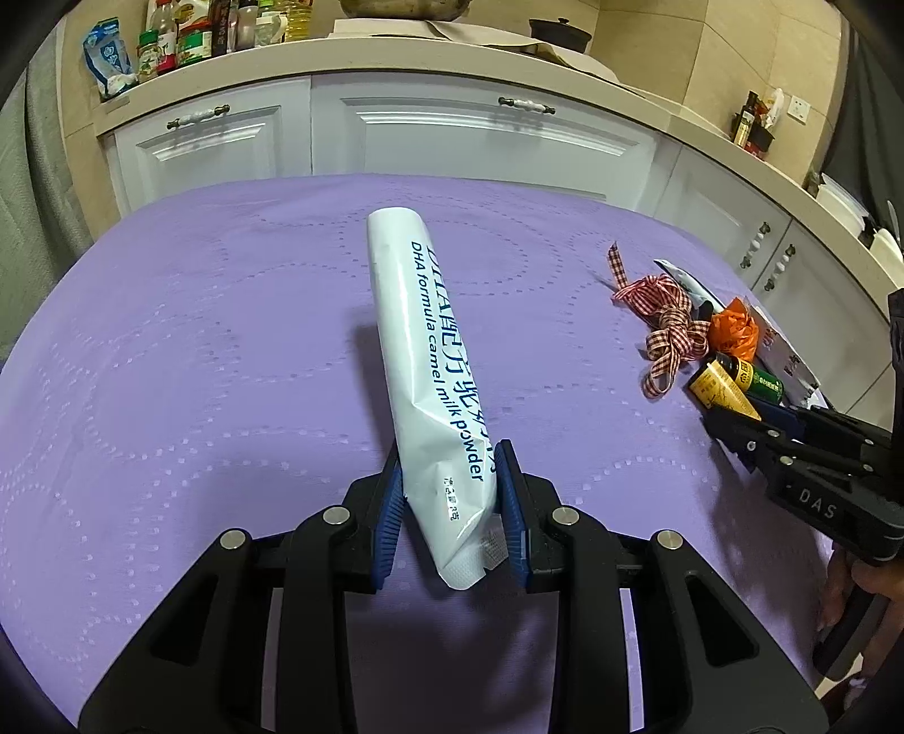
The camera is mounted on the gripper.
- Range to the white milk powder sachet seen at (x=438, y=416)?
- 10.2 cm, roughly.
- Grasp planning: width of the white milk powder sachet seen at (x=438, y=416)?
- Around 2.8 cm, I'd say.
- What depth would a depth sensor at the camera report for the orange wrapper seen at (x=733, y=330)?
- 17.3 cm, roughly.
